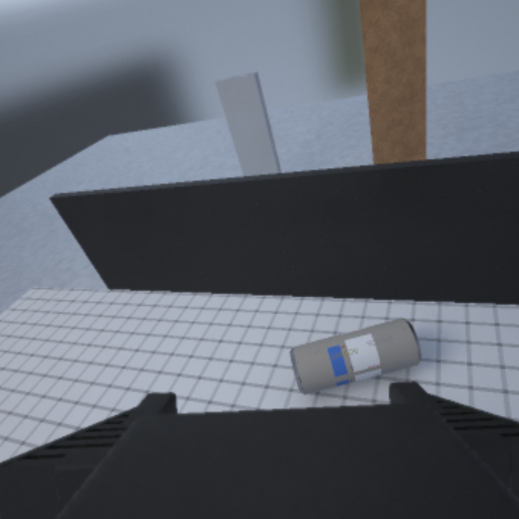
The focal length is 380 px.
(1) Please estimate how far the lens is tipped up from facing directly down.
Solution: 58 deg
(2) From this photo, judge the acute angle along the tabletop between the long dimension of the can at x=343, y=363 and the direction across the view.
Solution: 5 deg
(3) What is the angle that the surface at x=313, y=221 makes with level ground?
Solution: 90 deg
